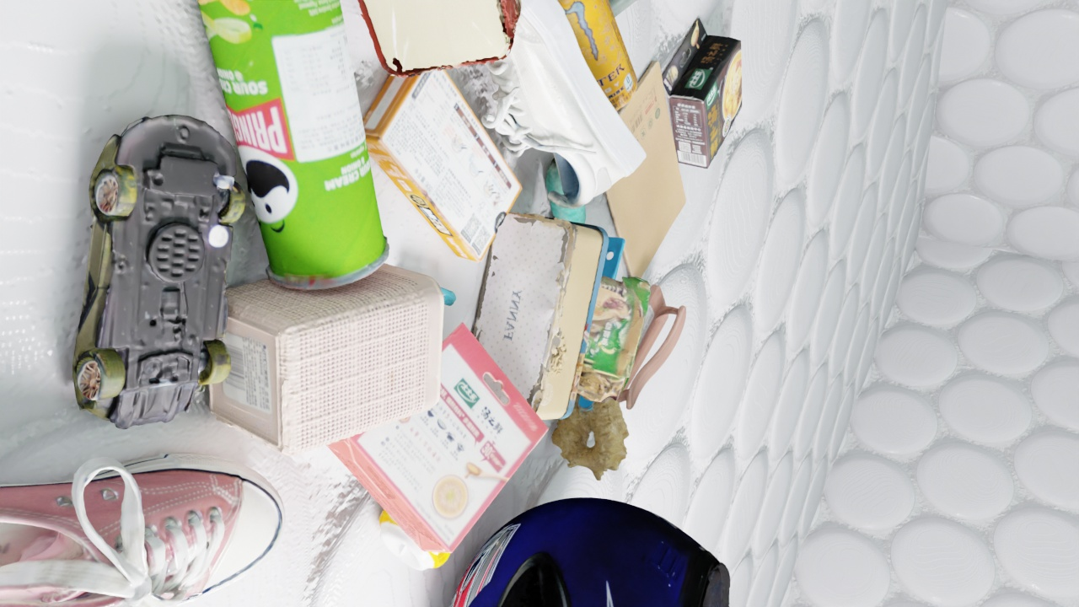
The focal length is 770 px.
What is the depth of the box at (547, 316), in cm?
64.9
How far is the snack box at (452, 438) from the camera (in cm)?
57.2
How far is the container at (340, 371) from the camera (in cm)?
45.9
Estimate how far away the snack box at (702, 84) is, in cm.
90.0
